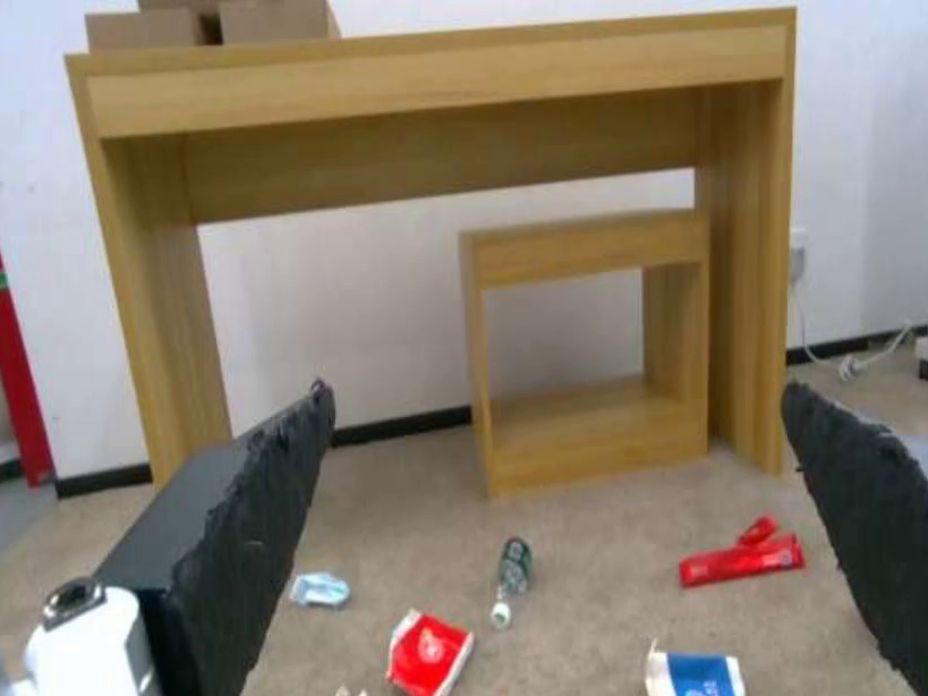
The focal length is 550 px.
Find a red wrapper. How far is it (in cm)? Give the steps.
Pixel: (431, 650)
Endpoints: (390, 645), (456, 677)
Size in pixels = √((456 − 390)² + (677 − 645)²) = 73 px
True size ≈ 10.6 cm
Depth = focal length × true size / size in pixels = 550 × 10.6 / 73 = 79.9 cm
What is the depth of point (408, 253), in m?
1.663
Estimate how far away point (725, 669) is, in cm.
74.2
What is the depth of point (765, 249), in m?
1.224
